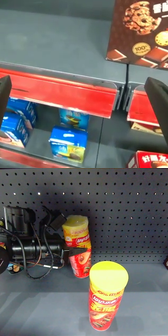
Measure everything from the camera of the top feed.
The z-distance from the camera to pixel <96, 148> is 23 inches.
The estimated distance from the red shelf rail at <56, 90> to pixel <23, 153> is 17 inches.
Looking at the red shelf rail at <56, 90> and pixel <23, 153>, the camera sits closer to the red shelf rail at <56, 90>.
The additional distance from the camera to pixel <96, 13>, beyond pixel <136, 39>, is 5 inches.
